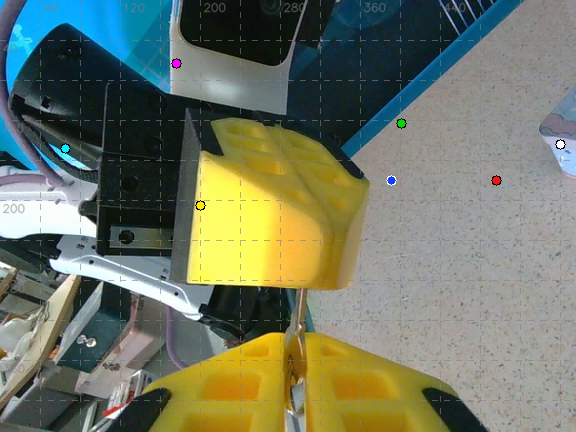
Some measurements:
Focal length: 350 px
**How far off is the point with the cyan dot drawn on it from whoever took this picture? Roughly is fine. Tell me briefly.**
Close to 20 cm.

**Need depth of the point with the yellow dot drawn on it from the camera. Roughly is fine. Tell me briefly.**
Somewhere near 8 cm.

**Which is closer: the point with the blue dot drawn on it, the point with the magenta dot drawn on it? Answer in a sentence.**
The point with the magenta dot drawn on it is the nearer one.

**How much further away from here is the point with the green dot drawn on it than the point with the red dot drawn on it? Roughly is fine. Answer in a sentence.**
It's 20 cm farther away.

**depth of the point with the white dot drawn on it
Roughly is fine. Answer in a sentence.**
I'd estimate 34 cm.

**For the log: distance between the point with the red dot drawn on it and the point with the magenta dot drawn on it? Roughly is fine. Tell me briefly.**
Around 43 cm, point to point.

